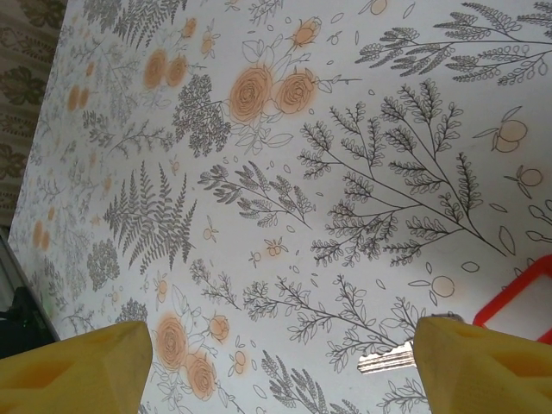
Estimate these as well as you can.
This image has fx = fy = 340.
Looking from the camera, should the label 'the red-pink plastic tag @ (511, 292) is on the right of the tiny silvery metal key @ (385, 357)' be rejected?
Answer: no
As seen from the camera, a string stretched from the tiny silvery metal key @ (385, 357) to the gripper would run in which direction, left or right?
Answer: left
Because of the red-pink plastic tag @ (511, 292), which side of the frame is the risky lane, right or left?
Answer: right
